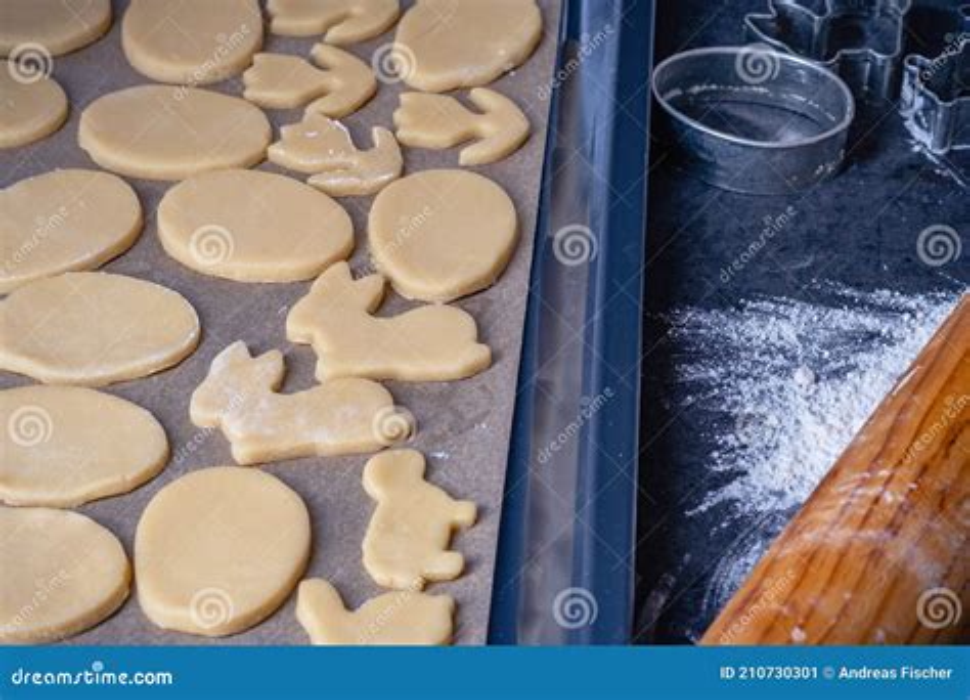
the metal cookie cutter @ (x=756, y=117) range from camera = 89 cm
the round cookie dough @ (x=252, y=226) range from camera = 79 cm
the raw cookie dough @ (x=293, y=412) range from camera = 72 cm
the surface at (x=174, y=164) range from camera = 82 cm
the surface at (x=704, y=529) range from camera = 72 cm
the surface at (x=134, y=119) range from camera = 84 cm
